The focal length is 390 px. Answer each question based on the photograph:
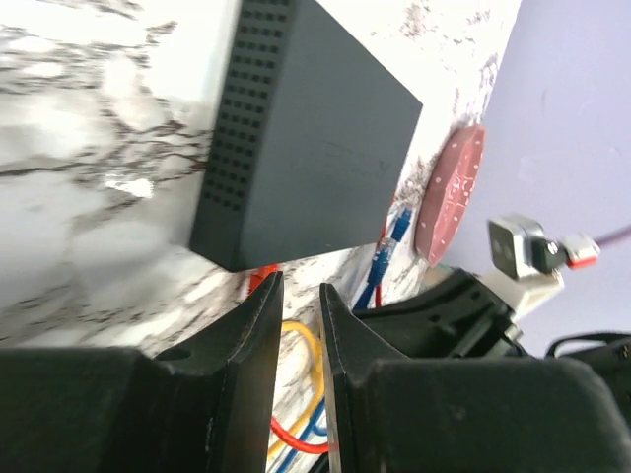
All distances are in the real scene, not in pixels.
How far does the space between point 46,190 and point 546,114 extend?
0.668 m

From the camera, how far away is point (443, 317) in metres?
0.271

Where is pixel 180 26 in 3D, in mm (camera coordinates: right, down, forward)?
(-42, -66, 118)

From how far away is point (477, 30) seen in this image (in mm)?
401

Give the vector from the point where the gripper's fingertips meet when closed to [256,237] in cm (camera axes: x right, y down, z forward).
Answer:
(-1.7, -2.0, -0.1)

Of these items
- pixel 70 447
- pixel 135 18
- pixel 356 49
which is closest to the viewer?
pixel 70 447

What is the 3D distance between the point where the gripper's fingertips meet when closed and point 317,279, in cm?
12.5

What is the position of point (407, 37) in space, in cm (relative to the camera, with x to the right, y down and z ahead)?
(6.1, -13.9, 26.1)

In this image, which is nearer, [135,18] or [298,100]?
[135,18]

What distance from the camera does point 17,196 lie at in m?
0.096

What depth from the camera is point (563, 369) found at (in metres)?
0.034

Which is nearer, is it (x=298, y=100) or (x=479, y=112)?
(x=298, y=100)

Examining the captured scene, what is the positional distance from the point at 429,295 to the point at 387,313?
0.035m

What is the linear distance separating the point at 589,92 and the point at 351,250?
49.5 cm

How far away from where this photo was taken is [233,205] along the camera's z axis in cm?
14.1

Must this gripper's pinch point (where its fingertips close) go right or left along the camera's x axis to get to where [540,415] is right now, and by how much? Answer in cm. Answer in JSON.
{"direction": "right", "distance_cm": 2.5}

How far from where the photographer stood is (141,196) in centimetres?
12.7

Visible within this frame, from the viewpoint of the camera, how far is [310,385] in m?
0.339

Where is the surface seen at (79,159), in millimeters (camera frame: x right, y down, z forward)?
(-66, -23, 106)

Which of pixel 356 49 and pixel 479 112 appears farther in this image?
pixel 479 112

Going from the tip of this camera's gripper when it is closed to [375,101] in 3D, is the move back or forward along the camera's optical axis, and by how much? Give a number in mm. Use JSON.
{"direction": "forward", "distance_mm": 44}

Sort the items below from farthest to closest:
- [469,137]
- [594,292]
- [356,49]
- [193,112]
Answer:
[594,292], [469,137], [356,49], [193,112]

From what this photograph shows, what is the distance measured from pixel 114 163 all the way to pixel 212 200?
0.123 feet

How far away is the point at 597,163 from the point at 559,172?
50 millimetres

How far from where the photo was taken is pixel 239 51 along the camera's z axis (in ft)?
0.440

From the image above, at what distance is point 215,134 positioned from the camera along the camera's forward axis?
14.2cm

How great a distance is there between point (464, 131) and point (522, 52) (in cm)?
24.0
